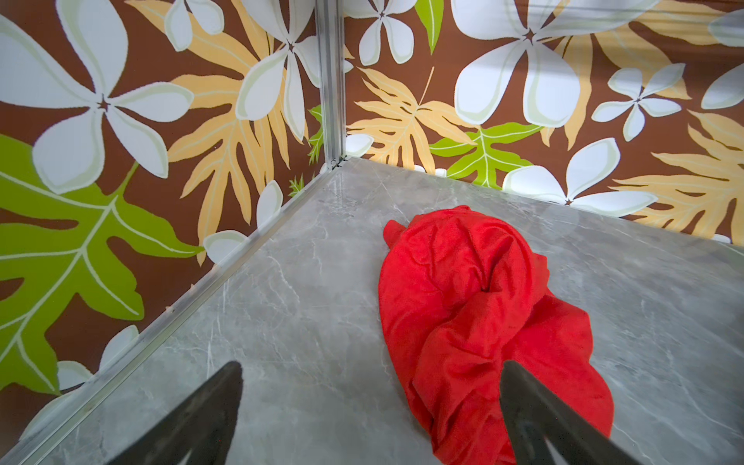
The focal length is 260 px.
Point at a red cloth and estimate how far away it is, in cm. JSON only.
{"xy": [471, 310], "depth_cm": 21.1}
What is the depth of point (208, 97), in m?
0.30
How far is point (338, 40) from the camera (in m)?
0.47
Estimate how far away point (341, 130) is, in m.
0.57
